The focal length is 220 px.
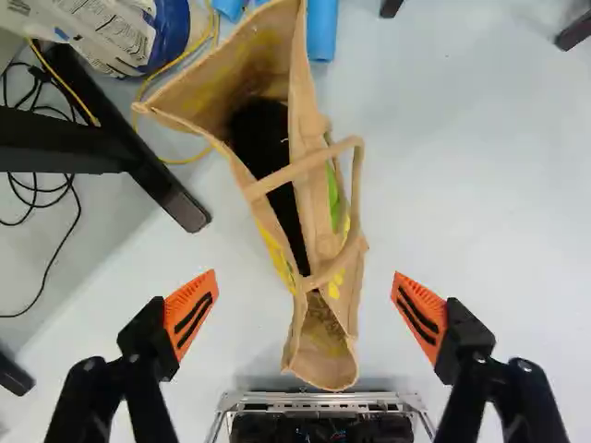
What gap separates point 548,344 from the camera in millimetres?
632

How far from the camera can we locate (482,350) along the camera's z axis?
111 millimetres

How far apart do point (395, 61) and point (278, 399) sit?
904mm

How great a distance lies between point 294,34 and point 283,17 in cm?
1.7

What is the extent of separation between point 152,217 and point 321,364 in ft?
1.802

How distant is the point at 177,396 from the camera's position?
0.686m

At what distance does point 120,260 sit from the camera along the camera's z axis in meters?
0.608

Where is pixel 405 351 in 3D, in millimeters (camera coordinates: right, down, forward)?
(297, 356, 640)

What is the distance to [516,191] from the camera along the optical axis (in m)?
0.549

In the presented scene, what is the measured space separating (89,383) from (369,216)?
55.5 centimetres

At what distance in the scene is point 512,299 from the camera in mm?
604

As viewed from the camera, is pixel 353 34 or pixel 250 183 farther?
pixel 353 34

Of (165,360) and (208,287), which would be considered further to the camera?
(208,287)

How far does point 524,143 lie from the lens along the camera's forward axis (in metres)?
0.527

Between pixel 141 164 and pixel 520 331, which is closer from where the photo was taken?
pixel 141 164

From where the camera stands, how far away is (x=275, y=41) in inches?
9.88

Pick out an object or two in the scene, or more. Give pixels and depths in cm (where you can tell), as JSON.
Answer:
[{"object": "black table leg", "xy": [152, 174], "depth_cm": 51.6}, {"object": "tan handle", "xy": [347, 147]}]

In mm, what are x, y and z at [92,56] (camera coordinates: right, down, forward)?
(-404, -331, 401)
